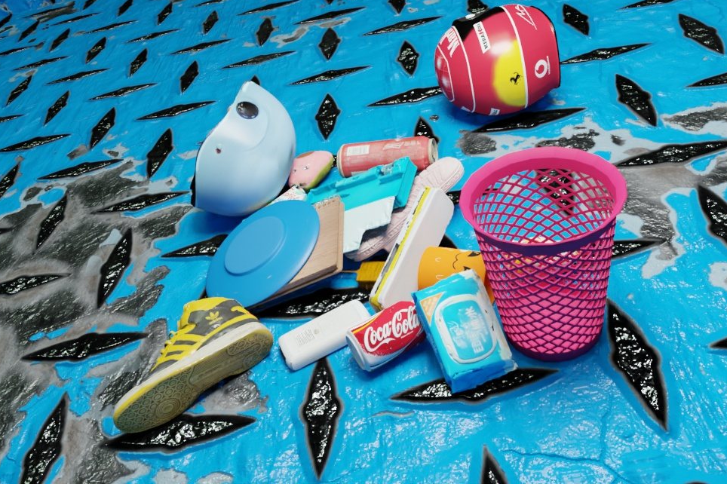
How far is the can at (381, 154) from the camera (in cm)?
120.1
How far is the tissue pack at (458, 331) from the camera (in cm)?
88.5
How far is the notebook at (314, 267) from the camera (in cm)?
111.3
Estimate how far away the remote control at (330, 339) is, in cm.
99.4
